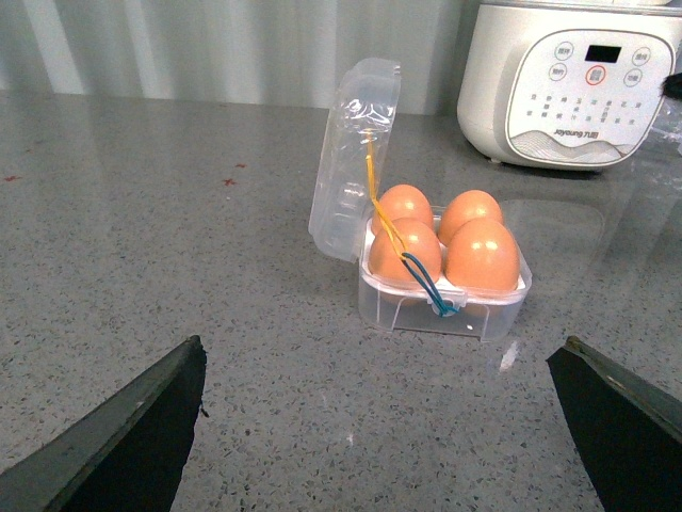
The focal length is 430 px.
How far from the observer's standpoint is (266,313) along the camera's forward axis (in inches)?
10.40

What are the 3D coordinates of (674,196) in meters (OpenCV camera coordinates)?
(0.369, -0.073, 0.466)

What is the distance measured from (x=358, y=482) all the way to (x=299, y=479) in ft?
0.080

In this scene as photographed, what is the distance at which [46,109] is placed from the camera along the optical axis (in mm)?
644

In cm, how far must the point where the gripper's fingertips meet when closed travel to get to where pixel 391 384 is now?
12.7

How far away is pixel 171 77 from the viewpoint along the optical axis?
0.716 m

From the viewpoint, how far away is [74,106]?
0.671 metres

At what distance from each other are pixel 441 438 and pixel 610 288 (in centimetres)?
19.6

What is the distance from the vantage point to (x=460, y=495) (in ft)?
0.568

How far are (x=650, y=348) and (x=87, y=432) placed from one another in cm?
29.5

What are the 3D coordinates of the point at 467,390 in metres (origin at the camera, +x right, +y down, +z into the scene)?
(0.066, 0.066, 0.219)

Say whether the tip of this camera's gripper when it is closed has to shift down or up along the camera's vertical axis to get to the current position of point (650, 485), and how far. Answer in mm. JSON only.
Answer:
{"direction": "down", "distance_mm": 18}

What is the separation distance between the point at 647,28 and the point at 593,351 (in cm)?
45.8

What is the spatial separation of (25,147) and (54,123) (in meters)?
0.112

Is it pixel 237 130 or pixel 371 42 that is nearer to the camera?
pixel 237 130

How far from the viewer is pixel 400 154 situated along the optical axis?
1.778ft

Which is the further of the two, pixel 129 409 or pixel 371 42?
pixel 371 42

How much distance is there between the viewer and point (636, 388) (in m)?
0.079

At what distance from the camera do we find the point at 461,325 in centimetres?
24.7

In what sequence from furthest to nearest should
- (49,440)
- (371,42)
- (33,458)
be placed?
1. (371,42)
2. (49,440)
3. (33,458)

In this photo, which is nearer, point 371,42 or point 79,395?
point 79,395

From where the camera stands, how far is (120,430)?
68mm

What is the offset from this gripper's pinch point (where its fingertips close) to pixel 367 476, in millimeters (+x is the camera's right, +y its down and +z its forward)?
(2, 68, 76)

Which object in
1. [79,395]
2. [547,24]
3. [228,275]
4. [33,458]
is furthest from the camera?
[547,24]

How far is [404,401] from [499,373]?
5.9cm

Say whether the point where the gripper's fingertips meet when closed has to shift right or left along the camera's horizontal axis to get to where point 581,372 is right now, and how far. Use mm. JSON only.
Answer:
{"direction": "right", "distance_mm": 43}

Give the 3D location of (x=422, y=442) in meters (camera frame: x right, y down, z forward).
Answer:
(0.037, 0.082, 0.193)
